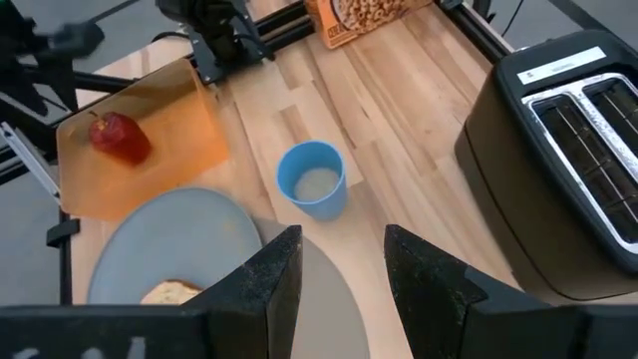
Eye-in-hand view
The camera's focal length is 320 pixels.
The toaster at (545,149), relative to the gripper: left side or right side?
Right

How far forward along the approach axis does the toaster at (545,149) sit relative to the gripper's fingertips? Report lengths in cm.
16 cm

